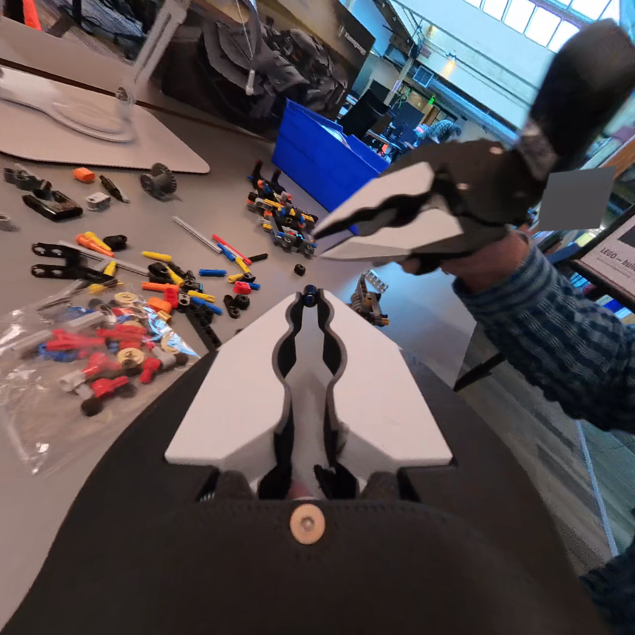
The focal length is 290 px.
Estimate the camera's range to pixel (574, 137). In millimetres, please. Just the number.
169
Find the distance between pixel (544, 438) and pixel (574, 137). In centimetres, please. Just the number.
253.1
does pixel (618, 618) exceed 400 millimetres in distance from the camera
No
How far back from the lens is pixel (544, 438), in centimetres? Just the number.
202.9
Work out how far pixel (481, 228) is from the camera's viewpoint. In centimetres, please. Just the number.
21.5
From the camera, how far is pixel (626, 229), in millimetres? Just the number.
658
